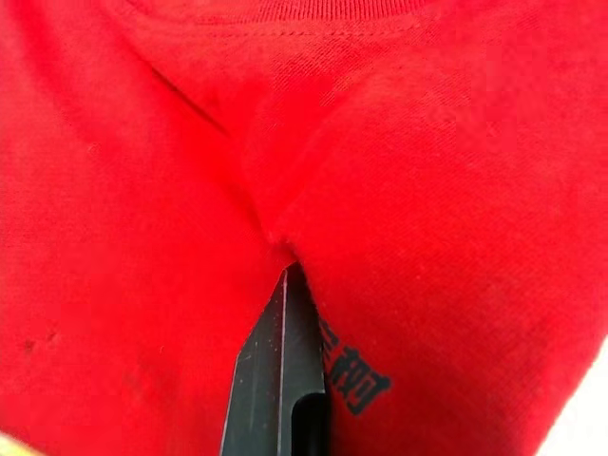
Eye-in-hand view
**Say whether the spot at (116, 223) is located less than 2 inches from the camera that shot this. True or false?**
false

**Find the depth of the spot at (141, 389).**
around 10.1 centimeters

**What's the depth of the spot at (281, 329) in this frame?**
around 6.6 centimeters

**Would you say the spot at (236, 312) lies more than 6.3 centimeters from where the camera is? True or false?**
true

